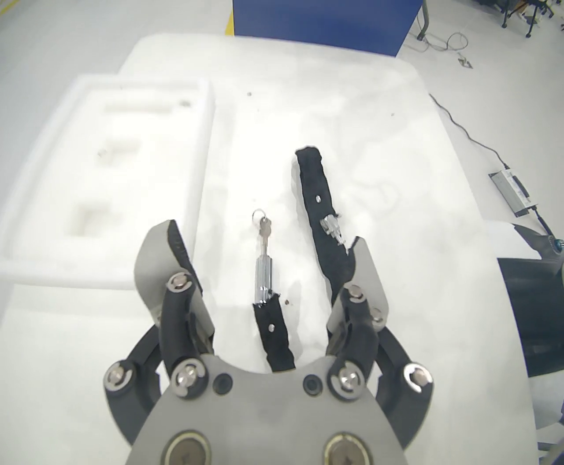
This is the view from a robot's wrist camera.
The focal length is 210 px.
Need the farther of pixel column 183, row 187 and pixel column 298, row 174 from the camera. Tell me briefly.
The more distant is pixel column 298, row 174.
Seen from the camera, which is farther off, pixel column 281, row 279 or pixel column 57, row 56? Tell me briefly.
Pixel column 57, row 56 is the farther one.
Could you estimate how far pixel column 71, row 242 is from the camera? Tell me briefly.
That's 20.1 cm.
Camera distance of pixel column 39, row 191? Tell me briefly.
It's about 22.1 cm away.
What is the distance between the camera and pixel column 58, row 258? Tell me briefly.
It's roughly 19.1 cm from the lens.
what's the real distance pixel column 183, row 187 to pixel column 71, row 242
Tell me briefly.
approx 12.3 cm
